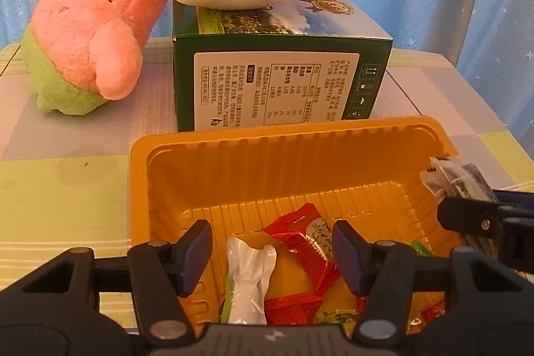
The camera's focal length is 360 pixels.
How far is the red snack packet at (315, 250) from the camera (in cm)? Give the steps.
Actual size ≈ 6.4 cm
Edge pixels: (286, 214), (338, 278)
Size in the image = sqrt((338 - 286)^2 + (278 - 214)^2) = 82 px
Depth = focal length * actual size / size in the image = 360 * 6.4 / 82 = 28.1 cm
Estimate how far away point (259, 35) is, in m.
0.285
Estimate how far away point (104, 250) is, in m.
0.256
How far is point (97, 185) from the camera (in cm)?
30.0
